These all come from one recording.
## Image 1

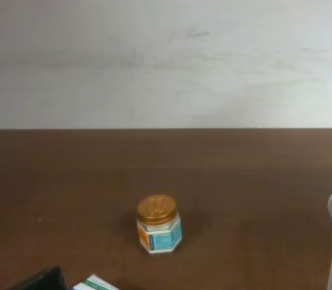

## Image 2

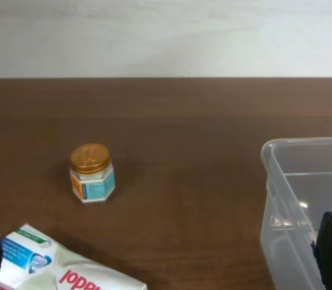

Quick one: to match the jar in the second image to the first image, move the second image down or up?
down
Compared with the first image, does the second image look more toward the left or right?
right
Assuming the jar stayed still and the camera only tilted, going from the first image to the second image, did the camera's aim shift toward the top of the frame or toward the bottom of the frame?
toward the bottom of the frame
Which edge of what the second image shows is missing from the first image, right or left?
right
